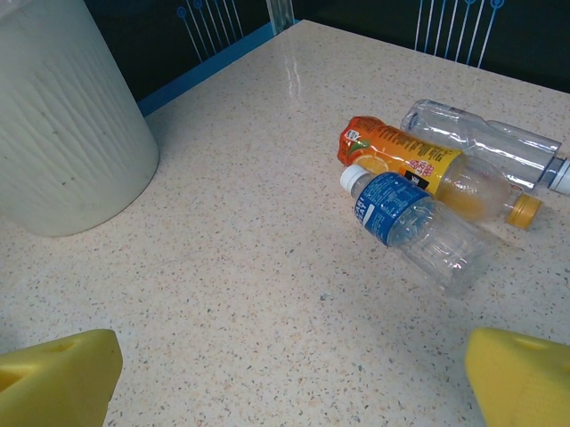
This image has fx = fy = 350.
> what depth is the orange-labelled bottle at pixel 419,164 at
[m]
0.345 m
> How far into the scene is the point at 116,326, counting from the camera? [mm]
357 mm
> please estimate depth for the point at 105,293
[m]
0.385 m
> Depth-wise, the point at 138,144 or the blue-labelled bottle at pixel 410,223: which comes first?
the blue-labelled bottle at pixel 410,223
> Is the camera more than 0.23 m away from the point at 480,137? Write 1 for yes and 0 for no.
1
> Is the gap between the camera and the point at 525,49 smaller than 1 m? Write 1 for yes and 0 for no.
1
